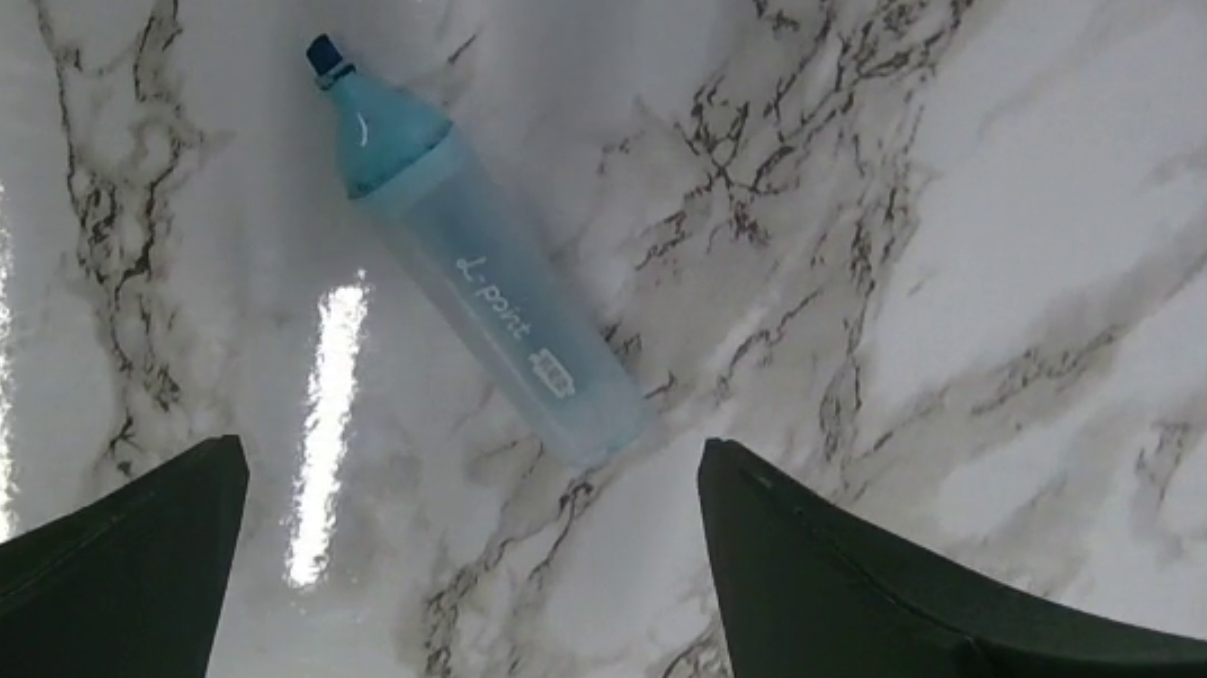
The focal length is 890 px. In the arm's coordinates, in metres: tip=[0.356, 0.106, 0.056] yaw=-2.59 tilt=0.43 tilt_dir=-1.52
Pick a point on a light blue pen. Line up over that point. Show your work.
Light blue pen: pixel (408, 165)
Where the gripper would land: (434, 348)
Offset right in the picture ~ -0.005 m
Offset up in the picture ~ 0.044 m
Picture right, in the arm's axes = (cos(yaw), sin(yaw)) = (cos(-2.59), sin(-2.59)) = (-0.852, -0.524)
Picture up, in the arm's axes = (-sin(yaw), cos(yaw)) = (0.524, -0.852)
Move = offset right * picture right + offset up * picture up = -0.005 * (-0.852, -0.524) + 0.044 * (0.524, -0.852) = (0.027, -0.035) m
Target = tip + move = (0.356, 0.106) + (0.027, -0.035) = (0.383, 0.071) m
Length of the move = sqrt(0.027**2 + (-0.035)**2) = 0.044 m
Lined up already (within 0.02 m)? 0.044 >= 0.02, so no
